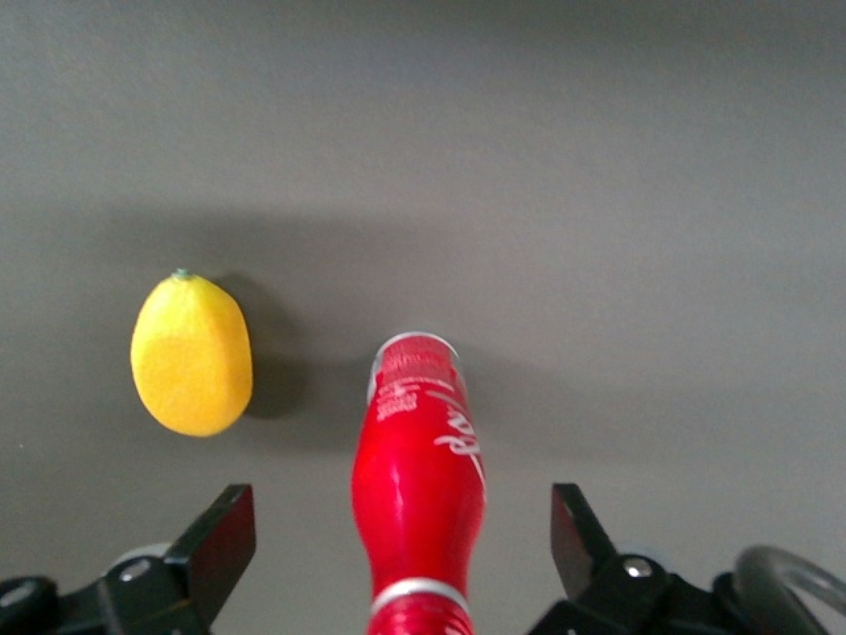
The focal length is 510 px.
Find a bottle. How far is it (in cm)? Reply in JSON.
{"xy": [418, 472], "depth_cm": 15.8}
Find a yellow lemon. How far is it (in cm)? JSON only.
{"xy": [189, 351], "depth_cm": 22.4}
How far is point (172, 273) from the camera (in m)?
0.26
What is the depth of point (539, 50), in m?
0.23
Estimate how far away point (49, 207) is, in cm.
24.3
